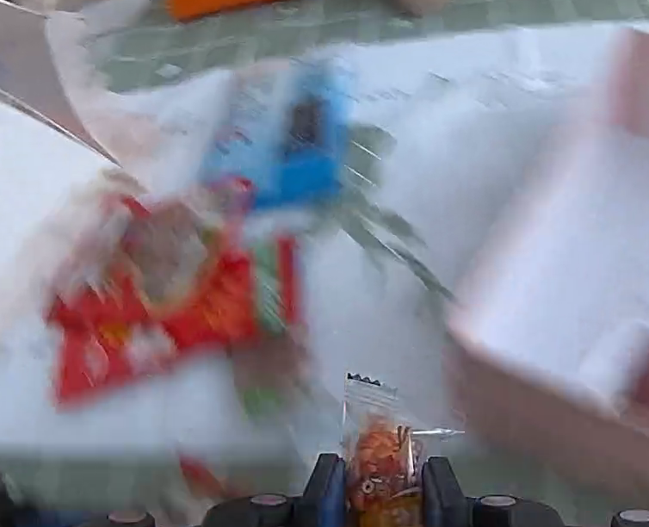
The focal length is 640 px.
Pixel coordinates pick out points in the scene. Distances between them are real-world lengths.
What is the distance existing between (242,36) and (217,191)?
0.207m

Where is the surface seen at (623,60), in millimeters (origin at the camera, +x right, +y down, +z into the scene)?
(140, -100, 273)

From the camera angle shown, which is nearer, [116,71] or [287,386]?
[287,386]

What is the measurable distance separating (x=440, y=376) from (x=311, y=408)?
0.057 m

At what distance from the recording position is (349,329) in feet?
0.944

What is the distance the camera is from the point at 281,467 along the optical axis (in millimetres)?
254

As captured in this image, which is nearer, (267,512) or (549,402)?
(267,512)

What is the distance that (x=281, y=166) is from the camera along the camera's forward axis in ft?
1.140

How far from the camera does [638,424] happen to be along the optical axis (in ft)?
0.516

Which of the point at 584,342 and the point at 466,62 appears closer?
the point at 584,342

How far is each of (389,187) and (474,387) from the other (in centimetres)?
16.1

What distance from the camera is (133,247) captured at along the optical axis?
0.333 metres

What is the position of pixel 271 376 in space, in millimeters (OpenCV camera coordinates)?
(-23, 49, 275)

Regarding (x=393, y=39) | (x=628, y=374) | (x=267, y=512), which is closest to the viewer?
(x=267, y=512)

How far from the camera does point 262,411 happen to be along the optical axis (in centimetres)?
27.3

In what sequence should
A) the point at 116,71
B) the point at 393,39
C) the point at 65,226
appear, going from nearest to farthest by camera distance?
the point at 65,226
the point at 393,39
the point at 116,71

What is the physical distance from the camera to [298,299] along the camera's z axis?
293 millimetres

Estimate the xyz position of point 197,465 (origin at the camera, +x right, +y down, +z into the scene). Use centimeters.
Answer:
(-5.6, 8.7, 26.6)

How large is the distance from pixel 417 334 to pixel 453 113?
15.1 cm

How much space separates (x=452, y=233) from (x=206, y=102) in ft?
0.740

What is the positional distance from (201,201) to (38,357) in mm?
129

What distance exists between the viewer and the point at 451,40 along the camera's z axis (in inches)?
16.28

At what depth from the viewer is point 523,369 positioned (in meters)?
0.176
